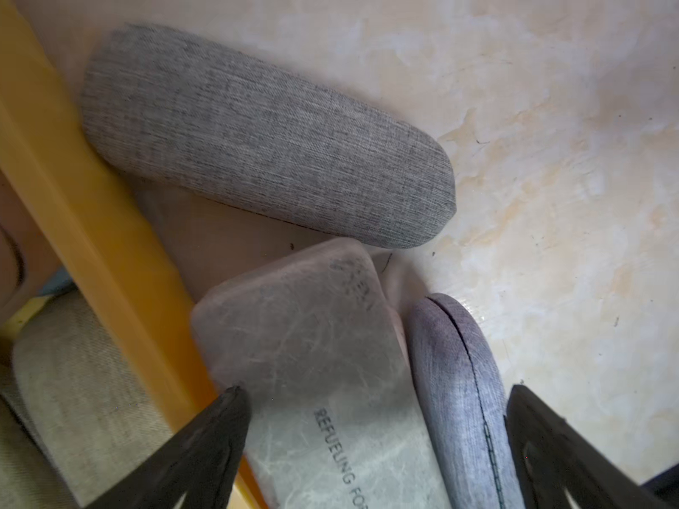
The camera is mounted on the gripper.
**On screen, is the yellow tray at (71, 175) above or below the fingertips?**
above

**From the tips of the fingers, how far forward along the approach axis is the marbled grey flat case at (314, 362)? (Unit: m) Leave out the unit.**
0.011

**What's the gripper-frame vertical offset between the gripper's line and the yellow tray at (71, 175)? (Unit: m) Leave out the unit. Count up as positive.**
0.066

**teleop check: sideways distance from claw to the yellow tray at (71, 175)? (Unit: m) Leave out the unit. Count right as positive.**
-0.094

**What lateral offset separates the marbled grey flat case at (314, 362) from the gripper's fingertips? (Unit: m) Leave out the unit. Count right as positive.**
-0.020

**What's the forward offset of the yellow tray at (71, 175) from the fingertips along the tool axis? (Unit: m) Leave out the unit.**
0.027

